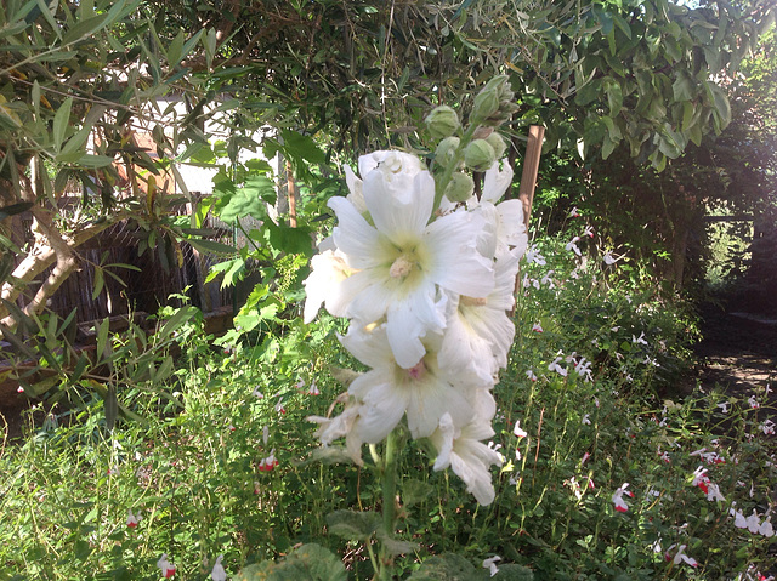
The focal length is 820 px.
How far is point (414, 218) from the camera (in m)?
0.46
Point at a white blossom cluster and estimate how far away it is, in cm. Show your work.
Location: (421, 309)
Edge pixels: (409, 154), (438, 470)
Size in pixels = √((438 − 409)² + (470 − 154)²) = 317 px
True size ≈ 17.8 cm
Distance from the camera = focal length × true size / size in pixels = 820 × 17.8 / 317 = 46.0 cm
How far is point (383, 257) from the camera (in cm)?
48.3
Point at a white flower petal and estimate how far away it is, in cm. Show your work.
Location: (458, 256)
Edge pixels: (442, 217), (475, 296)
Size in pixels = √((475 − 442)² + (296 − 217)²) = 86 px
True size ≈ 4.6 cm
Distance from the camera = focal length × true size / size in pixels = 820 × 4.6 / 86 = 43.9 cm
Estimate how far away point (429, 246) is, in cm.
45.9
